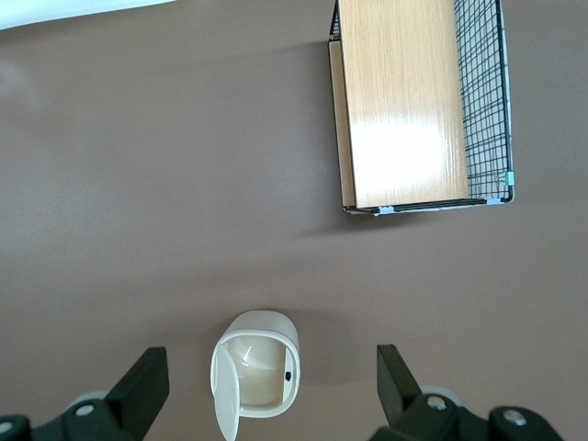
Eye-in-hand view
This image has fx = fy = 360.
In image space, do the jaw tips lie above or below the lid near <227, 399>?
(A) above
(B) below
(A) above
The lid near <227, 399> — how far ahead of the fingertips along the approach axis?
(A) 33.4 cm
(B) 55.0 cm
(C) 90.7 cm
(A) 33.4 cm
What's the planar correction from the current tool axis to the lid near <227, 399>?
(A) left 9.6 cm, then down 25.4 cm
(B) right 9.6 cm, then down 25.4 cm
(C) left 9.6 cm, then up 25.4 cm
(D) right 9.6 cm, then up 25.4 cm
(A) left 9.6 cm, then down 25.4 cm
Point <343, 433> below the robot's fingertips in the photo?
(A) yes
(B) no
(A) yes
